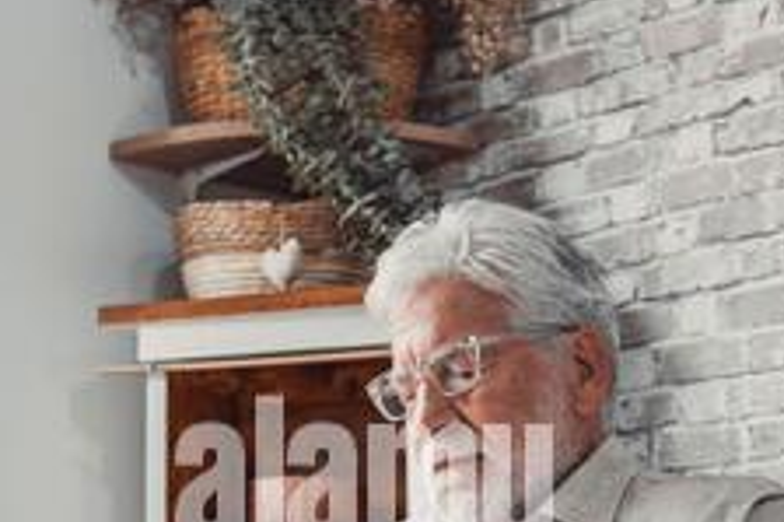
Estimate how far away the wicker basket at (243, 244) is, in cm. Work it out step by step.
Opposite edges: (180, 280), (362, 261)
Physical size ~ 28.4 cm
Apparent size = sqrt((362 - 180)**2 + (280 - 261)**2) = 183 px
Focal length ~ 2130 px
Distance from the camera = focal length * physical size / apparent size = 2130 * 28.4 / 183 = 330.6 cm
